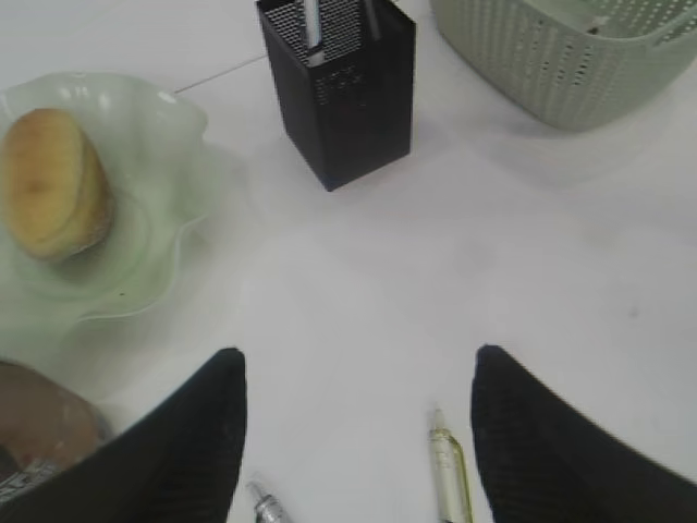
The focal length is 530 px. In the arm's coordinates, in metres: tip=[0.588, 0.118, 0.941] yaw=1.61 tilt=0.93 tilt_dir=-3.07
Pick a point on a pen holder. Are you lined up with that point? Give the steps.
Pen holder: at (346, 104)
Going straight down, the gripper lands at: (367, 497)
Offset right in the image ≈ -0.011 m
Offset up in the image ≈ 0.208 m
Image right, in the arm's axes = (cos(yaw), sin(yaw)) = (cos(1.61), sin(1.61)) = (-0.039, 0.999)
Image up, in the arm's axes = (-sin(yaw), cos(yaw)) = (-0.999, -0.039)
Move = offset right * image right + offset up * image up = -0.011 * (-0.039, 0.999) + 0.208 * (-0.999, -0.039) = (-0.207, -0.019) m
Target = tip + move = (0.588, 0.118) + (-0.207, -0.019) = (0.381, 0.099) m
Distance to move = sqrt((-0.207)^2 + (-0.019)^2) = 0.208 m
Lined up (within 0.02 m)? 0.208 >= 0.02, so no
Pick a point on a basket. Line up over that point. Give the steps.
Basket: at (579, 62)
Going straight down, the gripper lands at: (367, 497)
Offset right in the image ≈ 0.133 m
Offset up in the image ≈ 0.238 m
Image right, in the arm's axes = (cos(yaw), sin(yaw)) = (cos(1.61), sin(1.61)) = (-0.039, 0.999)
Image up, in the arm's axes = (-sin(yaw), cos(yaw)) = (-0.999, -0.039)
Move = offset right * image right + offset up * image up = 0.133 * (-0.039, 0.999) + 0.238 * (-0.999, -0.039) = (-0.243, 0.124) m
Target = tip + move = (0.588, 0.118) + (-0.243, 0.124) = (0.345, 0.242) m
Distance to move = sqrt((-0.243)^2 + 0.124^2) = 0.273 m
Lined up to begin with (within 0.02 m)? 0.273 >= 0.02, so no
